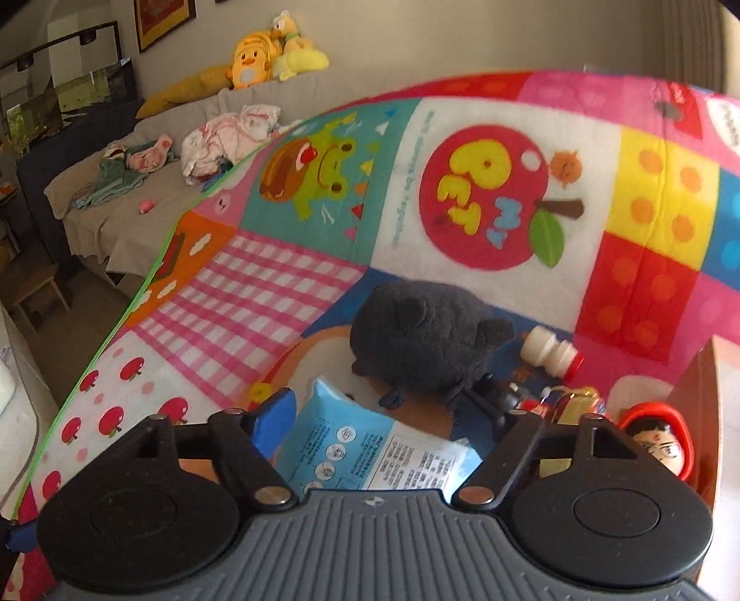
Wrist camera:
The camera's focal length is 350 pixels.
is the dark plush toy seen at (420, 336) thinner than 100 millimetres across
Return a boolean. True
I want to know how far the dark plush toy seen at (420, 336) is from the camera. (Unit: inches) 7.2
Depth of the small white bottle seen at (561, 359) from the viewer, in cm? 20.4
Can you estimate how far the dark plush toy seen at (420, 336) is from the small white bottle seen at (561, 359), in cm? 10.4
